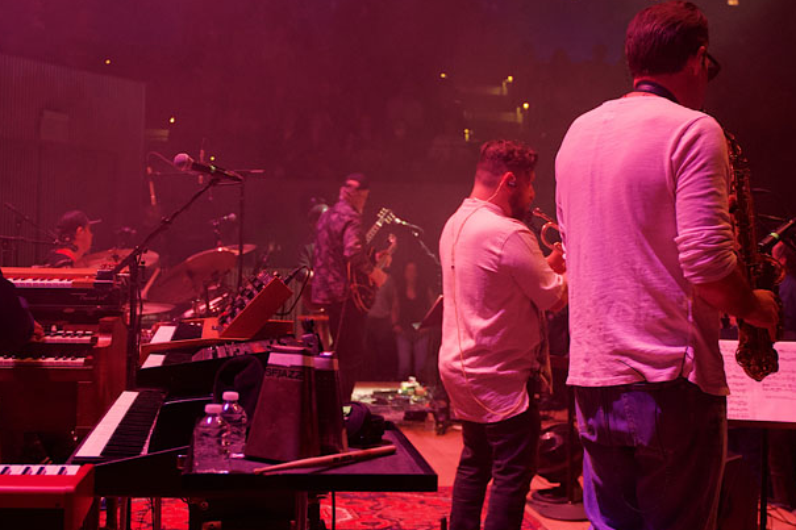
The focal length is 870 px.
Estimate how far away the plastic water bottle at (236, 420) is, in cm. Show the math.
Edge pixels: (235, 391), (235, 458)
Actual span ≈ 16.7 cm
Span in pixels = 458 − 391 = 67 px
Distance from the camera = focal length × actual span / span in pixels = 870 × 16.7 / 67 = 216.9 cm
